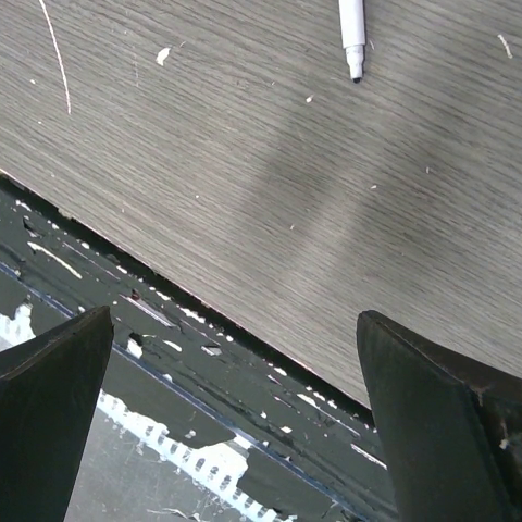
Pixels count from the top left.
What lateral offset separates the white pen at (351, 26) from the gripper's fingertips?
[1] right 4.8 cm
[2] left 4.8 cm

[1]

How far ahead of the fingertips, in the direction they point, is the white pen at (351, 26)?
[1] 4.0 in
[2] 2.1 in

[1]

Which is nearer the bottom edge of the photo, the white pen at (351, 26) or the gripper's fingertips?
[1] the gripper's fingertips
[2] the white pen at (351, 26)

[1]

